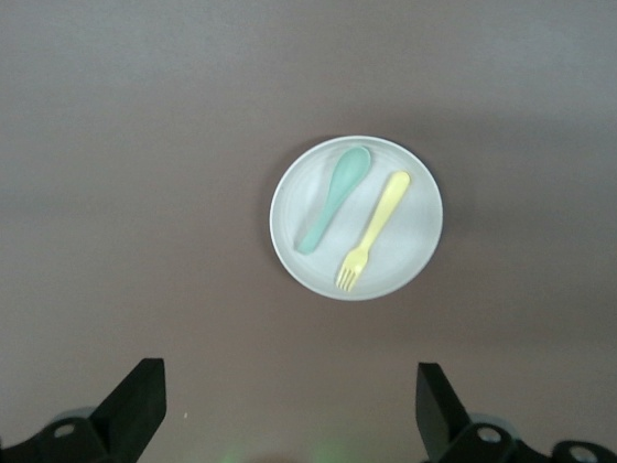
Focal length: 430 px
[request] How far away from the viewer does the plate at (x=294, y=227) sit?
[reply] 20.3 in
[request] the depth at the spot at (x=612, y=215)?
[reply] 20.5 in
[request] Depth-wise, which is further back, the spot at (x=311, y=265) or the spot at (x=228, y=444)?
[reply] the spot at (x=228, y=444)
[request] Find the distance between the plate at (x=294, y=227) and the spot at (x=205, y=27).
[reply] 9.4 in
